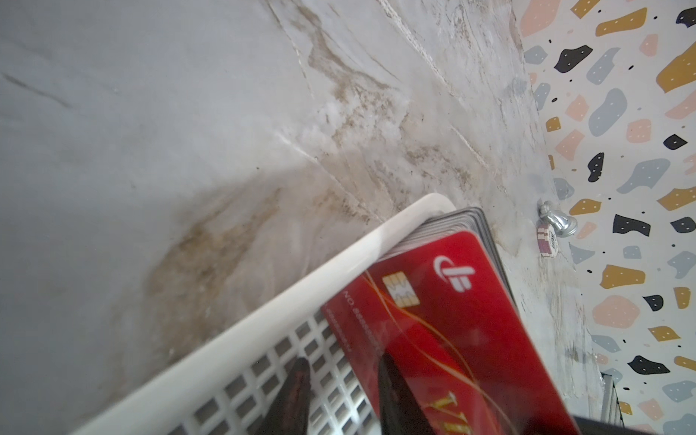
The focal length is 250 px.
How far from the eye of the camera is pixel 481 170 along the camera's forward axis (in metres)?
0.24

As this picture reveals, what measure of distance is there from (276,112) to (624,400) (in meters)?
0.73

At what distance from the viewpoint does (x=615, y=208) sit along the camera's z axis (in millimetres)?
421

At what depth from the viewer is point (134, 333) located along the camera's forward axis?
0.07 meters

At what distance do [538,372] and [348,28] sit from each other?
0.17m

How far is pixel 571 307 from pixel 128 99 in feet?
1.66

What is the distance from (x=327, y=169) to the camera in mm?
125

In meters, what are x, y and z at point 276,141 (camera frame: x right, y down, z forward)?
(-0.031, -0.030, 0.110)

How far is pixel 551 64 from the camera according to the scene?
44.2cm

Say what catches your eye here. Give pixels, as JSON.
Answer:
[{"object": "white basket", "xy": [261, 316]}]

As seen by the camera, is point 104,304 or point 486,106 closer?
point 104,304

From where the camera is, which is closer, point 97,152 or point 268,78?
point 97,152

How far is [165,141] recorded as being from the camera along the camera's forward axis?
84 millimetres

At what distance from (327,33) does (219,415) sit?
16.8 centimetres

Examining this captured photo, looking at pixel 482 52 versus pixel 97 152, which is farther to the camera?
pixel 482 52

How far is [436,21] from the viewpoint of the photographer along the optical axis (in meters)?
0.23

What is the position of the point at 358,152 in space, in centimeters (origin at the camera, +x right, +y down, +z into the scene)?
(0.6, -3.3, 14.0)

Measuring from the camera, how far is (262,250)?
9.8 cm
